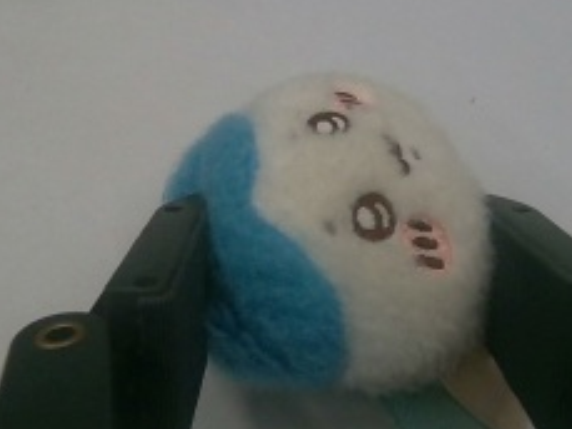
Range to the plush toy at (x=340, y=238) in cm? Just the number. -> 7.3
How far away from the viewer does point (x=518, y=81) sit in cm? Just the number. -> 16.5
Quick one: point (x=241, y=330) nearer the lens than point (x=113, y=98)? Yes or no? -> yes
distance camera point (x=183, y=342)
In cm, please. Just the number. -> 6.7
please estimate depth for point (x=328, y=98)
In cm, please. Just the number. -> 8.5
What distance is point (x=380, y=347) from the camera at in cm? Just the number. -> 7.4
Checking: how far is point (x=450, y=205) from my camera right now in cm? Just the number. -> 7.9
